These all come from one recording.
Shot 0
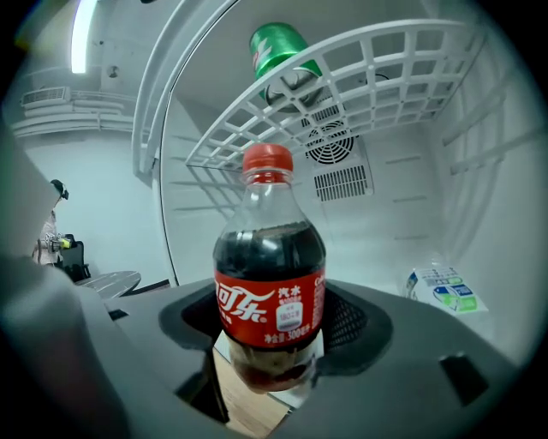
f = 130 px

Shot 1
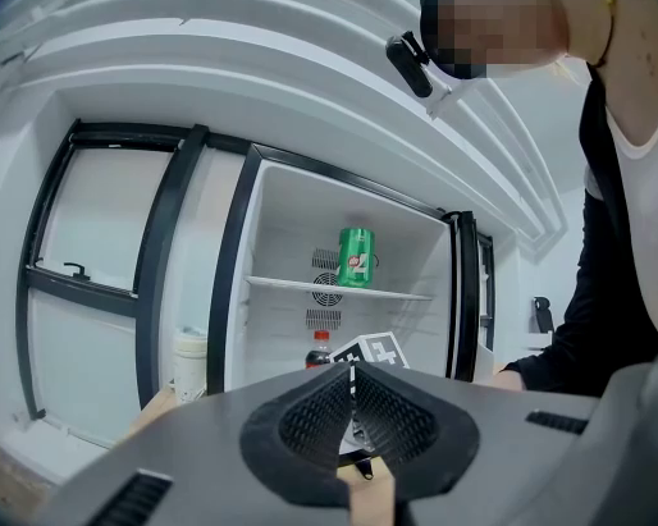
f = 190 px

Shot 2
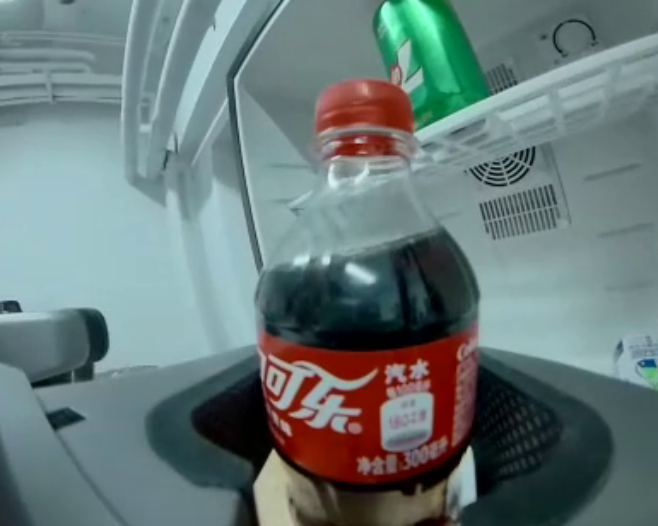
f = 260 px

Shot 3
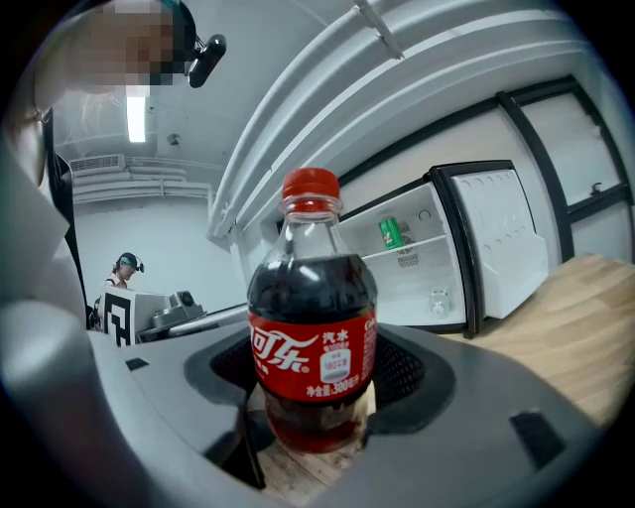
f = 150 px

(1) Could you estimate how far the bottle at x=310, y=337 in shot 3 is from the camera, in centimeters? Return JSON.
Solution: {"estimate_cm": 5.7}
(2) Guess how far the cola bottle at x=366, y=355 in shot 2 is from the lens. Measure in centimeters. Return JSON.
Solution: {"estimate_cm": 4.9}
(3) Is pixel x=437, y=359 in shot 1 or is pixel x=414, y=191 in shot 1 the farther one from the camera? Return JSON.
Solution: {"estimate": "pixel x=414, y=191 in shot 1"}
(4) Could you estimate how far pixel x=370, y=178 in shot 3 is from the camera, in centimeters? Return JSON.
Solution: {"estimate_cm": 116.0}
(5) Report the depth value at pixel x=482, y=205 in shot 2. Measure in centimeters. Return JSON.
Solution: {"estimate_cm": 26.2}
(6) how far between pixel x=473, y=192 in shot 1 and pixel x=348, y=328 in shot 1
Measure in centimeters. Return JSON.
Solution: {"estimate_cm": 145.9}
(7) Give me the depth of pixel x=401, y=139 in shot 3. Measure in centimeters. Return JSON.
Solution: {"estimate_cm": 88.8}
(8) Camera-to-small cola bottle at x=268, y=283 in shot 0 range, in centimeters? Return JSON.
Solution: {"estimate_cm": 4.7}
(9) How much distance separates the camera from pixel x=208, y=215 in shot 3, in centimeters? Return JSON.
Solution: {"estimate_cm": 196.2}
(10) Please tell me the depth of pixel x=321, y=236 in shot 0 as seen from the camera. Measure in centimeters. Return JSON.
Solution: {"estimate_cm": 23.4}
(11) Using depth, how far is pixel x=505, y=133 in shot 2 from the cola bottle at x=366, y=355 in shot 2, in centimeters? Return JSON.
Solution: {"estimate_cm": 18.3}
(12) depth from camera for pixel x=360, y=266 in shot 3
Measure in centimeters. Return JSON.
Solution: {"estimate_cm": 7.9}
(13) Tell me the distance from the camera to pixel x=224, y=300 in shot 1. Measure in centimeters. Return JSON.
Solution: {"estimate_cm": 20.4}
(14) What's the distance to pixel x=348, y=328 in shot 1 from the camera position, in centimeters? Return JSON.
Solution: {"estimate_cm": 47.3}
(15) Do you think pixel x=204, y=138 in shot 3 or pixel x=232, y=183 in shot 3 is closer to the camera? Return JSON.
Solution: {"estimate": "pixel x=232, y=183 in shot 3"}
